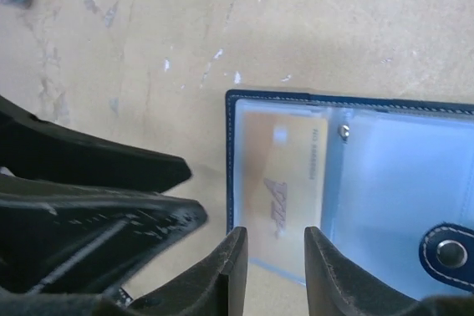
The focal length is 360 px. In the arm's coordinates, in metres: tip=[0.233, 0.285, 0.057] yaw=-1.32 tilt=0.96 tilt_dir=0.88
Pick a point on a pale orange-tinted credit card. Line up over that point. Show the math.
Pale orange-tinted credit card: at (283, 138)
Going straight down, the gripper lands at: (325, 217)
Gap right in the image ≈ -0.024 m
Gap up in the image ≈ 0.038 m
Image right, in the arm's axes = (cos(yaw), sin(yaw)) = (cos(-1.32), sin(-1.32)) = (0.248, -0.969)
Image up, in the arm's axes = (-sin(yaw), cos(yaw)) = (0.969, 0.248)
Move = gap right × image right + gap up × image up = -0.024 × (0.248, -0.969) + 0.038 × (0.969, 0.248) = (0.031, 0.033) m
New position = tip + move = (0.233, 0.285) + (0.031, 0.033) = (0.264, 0.318) m
Length of the move = √(0.031² + 0.033²) = 0.045 m
Already lined up (within 0.02 m)? 0.045 ≥ 0.02, so no
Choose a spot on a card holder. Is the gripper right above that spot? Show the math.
Card holder: at (406, 174)
Going straight down, the gripper lands at: (325, 217)
Gap right in the image ≈ 0.040 m
Gap up in the image ≈ 0.024 m
Image right, in the arm's axes = (cos(yaw), sin(yaw)) = (cos(-1.32), sin(-1.32)) = (0.248, -0.969)
Image up, in the arm's axes = (-sin(yaw), cos(yaw)) = (0.969, 0.248)
Move = gap right × image right + gap up × image up = 0.040 × (0.248, -0.969) + 0.024 × (0.969, 0.248) = (0.033, -0.033) m
New position = tip + move = (0.233, 0.285) + (0.033, -0.033) = (0.266, 0.252) m
Length of the move = √(0.033² + (-0.033)²) = 0.047 m
Lined up (within 0.02 m)? 0.047 ≥ 0.02, so no
